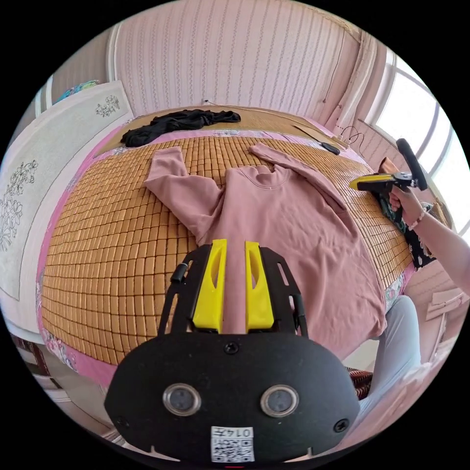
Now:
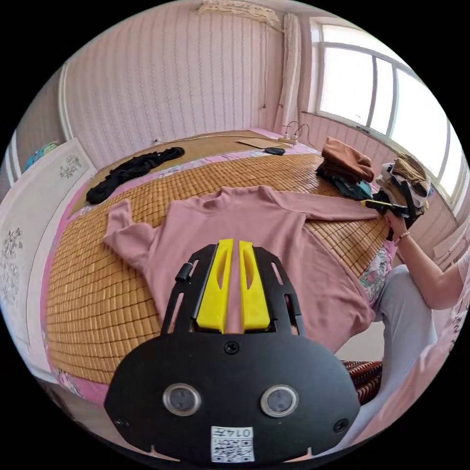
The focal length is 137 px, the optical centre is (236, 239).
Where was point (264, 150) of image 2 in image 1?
[320, 143]
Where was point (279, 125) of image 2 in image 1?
[333, 123]
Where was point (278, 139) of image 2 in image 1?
[332, 138]
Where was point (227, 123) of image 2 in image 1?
[283, 104]
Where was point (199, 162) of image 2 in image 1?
[259, 134]
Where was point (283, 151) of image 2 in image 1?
[338, 151]
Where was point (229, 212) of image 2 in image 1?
[297, 194]
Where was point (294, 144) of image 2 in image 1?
[347, 148]
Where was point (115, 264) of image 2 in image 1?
[158, 216]
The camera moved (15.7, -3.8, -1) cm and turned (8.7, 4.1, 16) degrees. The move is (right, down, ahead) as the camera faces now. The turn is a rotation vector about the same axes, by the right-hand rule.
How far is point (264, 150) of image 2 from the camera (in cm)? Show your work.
Match in image 1: (320, 143)
Lens distortion: too large to triangulate
Depth ~ 98.1 cm
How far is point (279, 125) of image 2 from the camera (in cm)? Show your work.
Match in image 1: (333, 123)
Lens distortion: too large to triangulate
Depth ~ 161.2 cm
